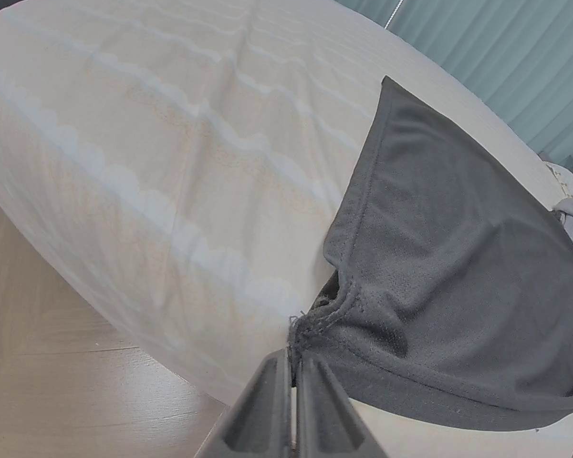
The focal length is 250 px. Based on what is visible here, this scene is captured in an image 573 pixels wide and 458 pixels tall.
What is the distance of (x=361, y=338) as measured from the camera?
114 millimetres

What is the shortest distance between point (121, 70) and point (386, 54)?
596 mm

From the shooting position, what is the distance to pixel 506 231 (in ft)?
0.752

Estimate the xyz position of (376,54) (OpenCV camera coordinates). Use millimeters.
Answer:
(195, -383, 452)

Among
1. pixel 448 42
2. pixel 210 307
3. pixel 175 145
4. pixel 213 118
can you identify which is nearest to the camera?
pixel 210 307

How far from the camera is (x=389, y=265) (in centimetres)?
13.9

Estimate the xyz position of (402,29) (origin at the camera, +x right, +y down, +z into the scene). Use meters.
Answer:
(0.681, -1.189, 1.134)

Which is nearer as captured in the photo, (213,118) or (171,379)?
(213,118)

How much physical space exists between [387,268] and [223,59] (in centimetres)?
22.7

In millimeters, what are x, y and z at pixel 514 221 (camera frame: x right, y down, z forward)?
(292, -10, 246)

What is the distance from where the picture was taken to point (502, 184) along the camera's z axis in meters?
0.293

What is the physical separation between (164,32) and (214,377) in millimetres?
329

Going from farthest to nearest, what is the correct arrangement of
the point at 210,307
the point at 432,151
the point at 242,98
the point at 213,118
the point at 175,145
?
the point at 432,151
the point at 242,98
the point at 213,118
the point at 175,145
the point at 210,307

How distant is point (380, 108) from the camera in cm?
26.4

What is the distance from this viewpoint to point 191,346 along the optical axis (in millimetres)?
136

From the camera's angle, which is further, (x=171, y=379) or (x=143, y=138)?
(x=171, y=379)

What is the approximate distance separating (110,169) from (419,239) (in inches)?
7.85

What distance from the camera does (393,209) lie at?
0.165m

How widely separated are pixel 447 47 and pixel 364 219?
166.2 cm

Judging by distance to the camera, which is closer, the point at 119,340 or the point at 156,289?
the point at 156,289

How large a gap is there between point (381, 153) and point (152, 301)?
0.663ft

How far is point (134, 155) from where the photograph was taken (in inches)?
4.99

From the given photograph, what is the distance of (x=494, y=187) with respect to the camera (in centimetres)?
27.3
